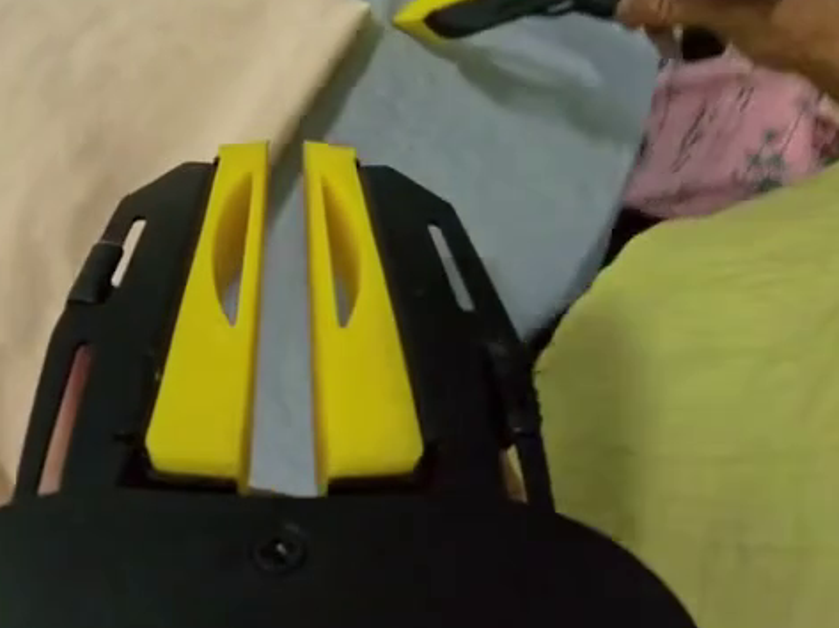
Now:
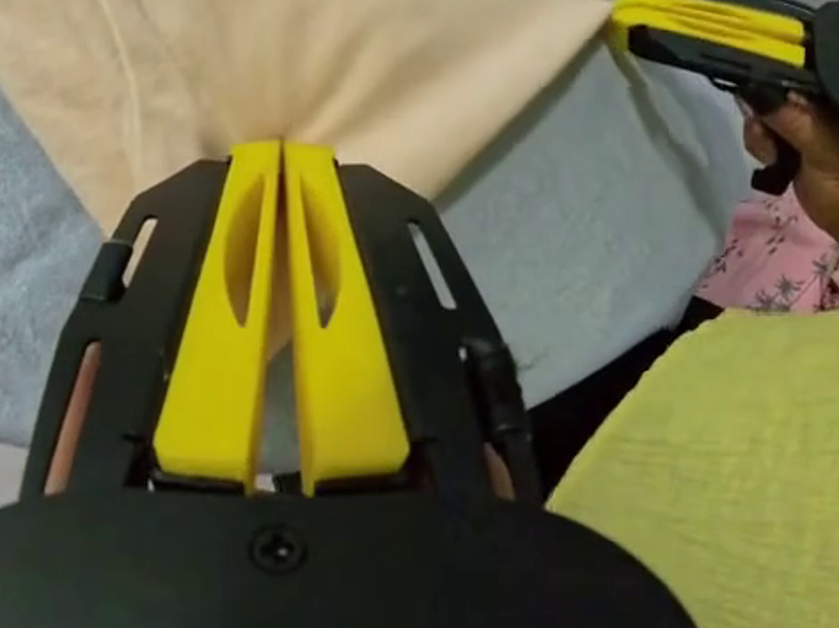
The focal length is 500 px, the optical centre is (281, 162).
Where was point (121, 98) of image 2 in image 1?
out of view
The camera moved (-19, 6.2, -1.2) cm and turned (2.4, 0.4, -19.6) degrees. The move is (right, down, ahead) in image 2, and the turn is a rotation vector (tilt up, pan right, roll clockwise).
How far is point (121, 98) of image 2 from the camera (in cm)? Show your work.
Match in image 1: out of view, so can't triangulate
Estimated depth ≈ 22.0 cm
